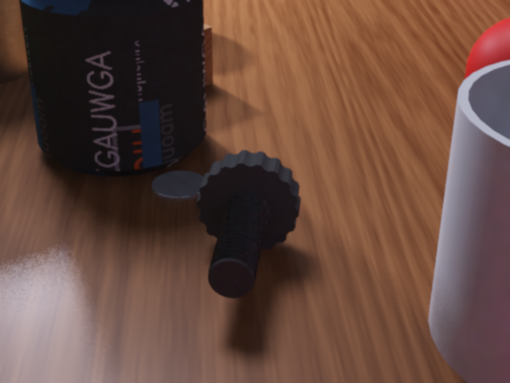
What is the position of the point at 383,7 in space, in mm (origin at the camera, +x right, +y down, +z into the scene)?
(91, -130, 599)

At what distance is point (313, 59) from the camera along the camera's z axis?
1.665 feet

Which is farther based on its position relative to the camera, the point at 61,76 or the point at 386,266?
the point at 61,76

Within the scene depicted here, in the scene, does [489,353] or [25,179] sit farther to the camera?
[25,179]

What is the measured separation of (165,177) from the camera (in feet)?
1.222

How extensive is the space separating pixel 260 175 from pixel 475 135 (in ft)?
0.311

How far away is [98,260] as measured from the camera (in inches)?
12.56

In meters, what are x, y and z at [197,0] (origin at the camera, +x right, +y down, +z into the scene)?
(-0.025, -0.081, 0.361)

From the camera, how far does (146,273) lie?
0.312 m

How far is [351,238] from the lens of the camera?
0.333 metres

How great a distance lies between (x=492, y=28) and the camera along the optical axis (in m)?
0.404

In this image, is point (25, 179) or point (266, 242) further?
point (25, 179)

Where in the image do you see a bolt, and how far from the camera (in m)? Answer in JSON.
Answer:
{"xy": [245, 215], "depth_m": 0.297}

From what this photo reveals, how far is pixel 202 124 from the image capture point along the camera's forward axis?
392 mm

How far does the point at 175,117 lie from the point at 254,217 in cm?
8.8

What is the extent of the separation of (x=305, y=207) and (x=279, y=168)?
4.8 centimetres

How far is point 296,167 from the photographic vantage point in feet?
1.267

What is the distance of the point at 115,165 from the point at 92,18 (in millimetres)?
66
